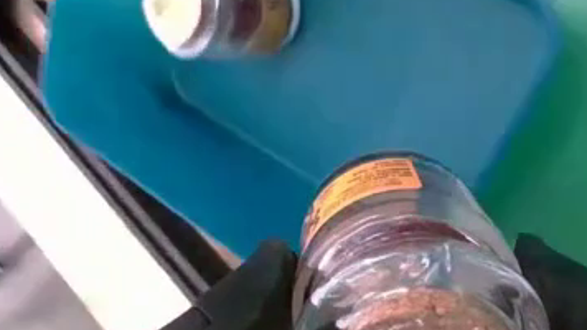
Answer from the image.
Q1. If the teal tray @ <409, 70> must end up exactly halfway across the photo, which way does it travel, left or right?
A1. Left

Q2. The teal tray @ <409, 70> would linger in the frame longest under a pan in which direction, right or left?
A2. Right

